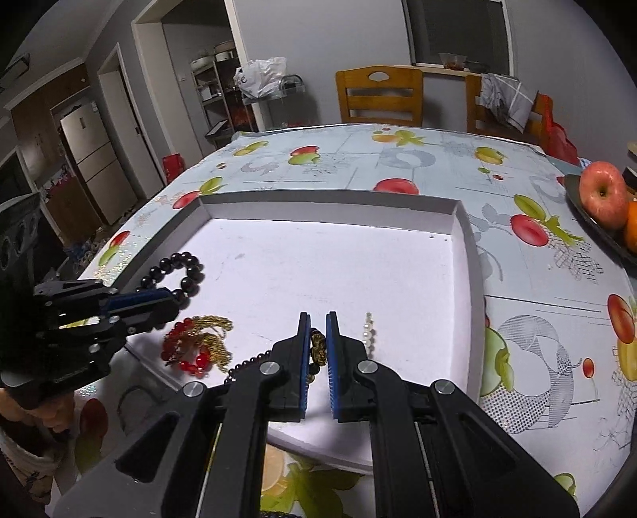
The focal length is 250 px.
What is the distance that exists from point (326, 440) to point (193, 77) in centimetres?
283.3

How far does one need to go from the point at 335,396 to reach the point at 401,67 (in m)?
1.18

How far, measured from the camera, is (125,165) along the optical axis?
7.714 ft

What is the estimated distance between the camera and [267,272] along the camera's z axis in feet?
0.68

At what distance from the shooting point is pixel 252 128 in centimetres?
219.9

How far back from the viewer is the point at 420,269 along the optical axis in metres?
0.18

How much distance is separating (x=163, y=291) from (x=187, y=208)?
0.503 ft

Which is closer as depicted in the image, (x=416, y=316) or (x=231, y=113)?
(x=416, y=316)

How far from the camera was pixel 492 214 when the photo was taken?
213 mm

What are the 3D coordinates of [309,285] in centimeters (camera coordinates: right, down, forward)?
(-0.5, 1.8, 18.8)

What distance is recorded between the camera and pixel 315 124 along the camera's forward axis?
4.134 ft

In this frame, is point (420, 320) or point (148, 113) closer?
point (420, 320)

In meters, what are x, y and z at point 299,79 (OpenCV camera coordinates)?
(-0.083, -0.915, 0.980)

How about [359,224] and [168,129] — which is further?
[168,129]

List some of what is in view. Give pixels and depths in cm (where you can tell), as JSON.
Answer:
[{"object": "apple", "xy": [601, 191]}, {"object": "fruit-print table", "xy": [529, 279]}, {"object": "gold charm", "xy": [318, 346], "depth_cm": 12.0}, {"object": "pearl clip", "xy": [370, 330], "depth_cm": 15.0}]

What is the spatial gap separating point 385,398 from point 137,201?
3.80 meters

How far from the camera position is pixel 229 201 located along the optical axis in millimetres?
266

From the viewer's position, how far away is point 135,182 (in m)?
2.54
